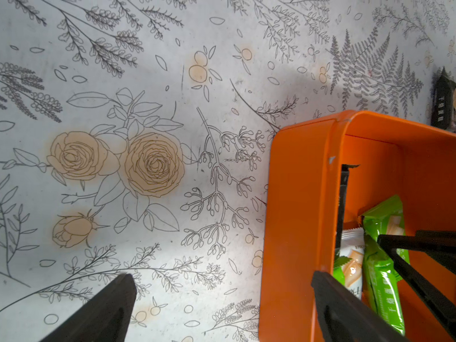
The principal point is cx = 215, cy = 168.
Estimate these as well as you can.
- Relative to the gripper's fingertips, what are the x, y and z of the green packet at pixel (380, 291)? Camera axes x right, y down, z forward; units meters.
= (0.151, 0.054, 0.084)
